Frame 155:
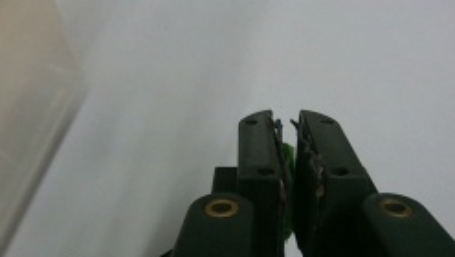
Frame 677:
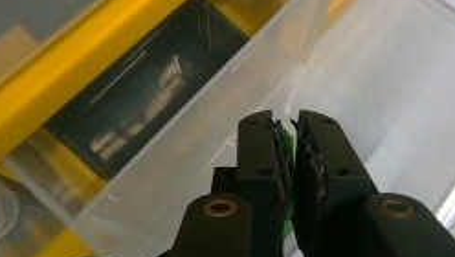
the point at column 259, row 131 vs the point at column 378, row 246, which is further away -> The point at column 259, row 131
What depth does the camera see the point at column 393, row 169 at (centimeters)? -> Around 20.4 centimetres
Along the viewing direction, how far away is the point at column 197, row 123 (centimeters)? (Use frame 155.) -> Around 17.0 centimetres
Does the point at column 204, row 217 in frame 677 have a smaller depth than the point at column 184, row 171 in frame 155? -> Yep
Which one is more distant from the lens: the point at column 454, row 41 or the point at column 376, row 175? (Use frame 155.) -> The point at column 454, row 41
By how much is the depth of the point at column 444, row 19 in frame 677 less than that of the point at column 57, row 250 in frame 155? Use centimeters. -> 2.8 centimetres
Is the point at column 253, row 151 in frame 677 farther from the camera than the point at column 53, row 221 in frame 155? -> Nope
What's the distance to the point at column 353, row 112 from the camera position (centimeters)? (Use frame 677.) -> Around 21.5 centimetres
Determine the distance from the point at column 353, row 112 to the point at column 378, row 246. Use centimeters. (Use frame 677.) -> Around 16.0 centimetres
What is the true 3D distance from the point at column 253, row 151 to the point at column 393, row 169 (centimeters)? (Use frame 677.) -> Around 14.2 centimetres
